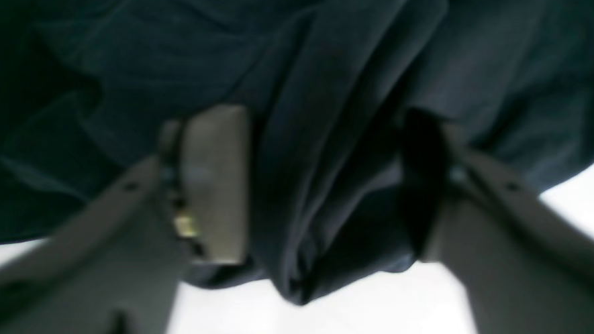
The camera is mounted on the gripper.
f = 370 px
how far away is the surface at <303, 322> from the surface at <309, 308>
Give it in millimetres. 7
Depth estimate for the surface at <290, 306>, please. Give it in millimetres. 178
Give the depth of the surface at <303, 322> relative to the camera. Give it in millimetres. 176
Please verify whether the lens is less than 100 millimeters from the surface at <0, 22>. no
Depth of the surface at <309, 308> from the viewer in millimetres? 177
